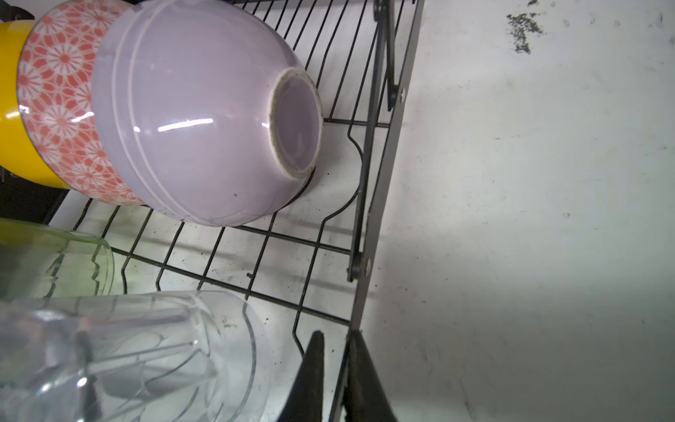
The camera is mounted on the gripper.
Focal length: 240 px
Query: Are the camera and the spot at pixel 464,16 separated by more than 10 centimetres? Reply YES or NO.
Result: YES
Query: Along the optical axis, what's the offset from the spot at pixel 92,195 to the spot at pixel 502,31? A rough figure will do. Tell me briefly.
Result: 9 centimetres behind.
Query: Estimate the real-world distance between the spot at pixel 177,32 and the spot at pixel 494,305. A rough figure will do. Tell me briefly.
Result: 20 centimetres
